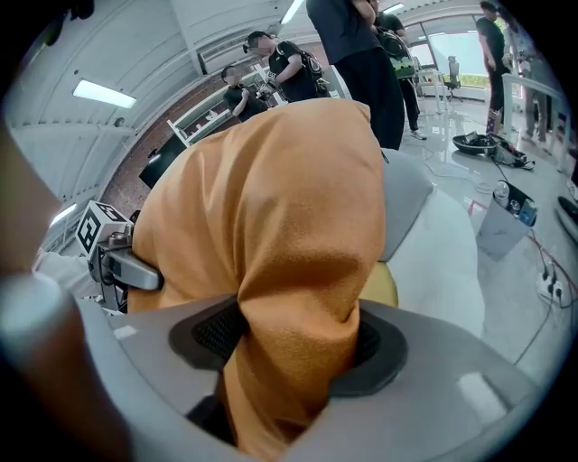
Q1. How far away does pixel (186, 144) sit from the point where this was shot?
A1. 200.3 cm.

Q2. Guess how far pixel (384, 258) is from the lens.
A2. 36.1 cm.

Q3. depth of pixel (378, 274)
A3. 35.1 cm.

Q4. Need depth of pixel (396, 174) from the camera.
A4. 28.3 cm.

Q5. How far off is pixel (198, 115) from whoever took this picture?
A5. 206.8 cm.

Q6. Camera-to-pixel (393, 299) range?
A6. 28.4 cm.

